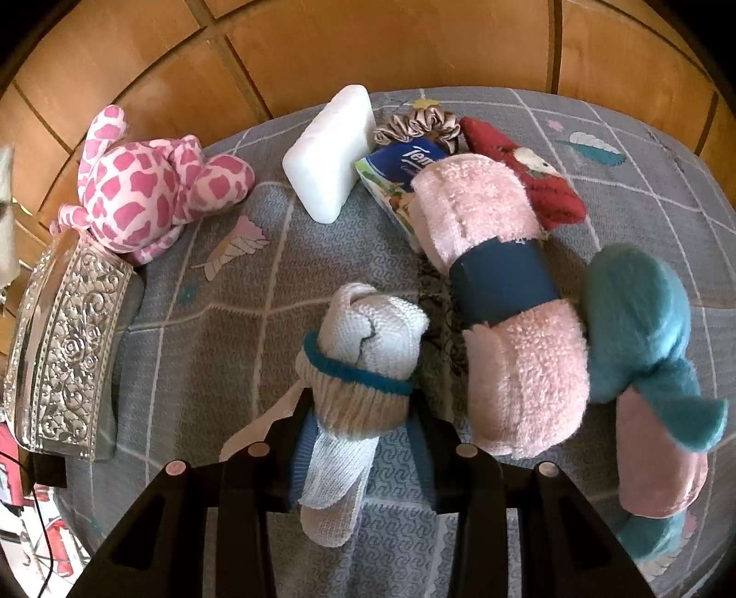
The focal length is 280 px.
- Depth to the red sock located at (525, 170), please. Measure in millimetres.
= 111
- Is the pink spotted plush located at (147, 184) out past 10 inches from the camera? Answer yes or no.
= No.
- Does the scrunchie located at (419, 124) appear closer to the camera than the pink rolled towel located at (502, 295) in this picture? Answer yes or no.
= No.
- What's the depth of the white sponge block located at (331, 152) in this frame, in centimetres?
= 13.4
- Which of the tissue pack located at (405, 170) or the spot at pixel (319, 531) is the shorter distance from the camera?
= spot at pixel (319, 531)
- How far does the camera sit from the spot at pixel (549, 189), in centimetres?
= 10.5
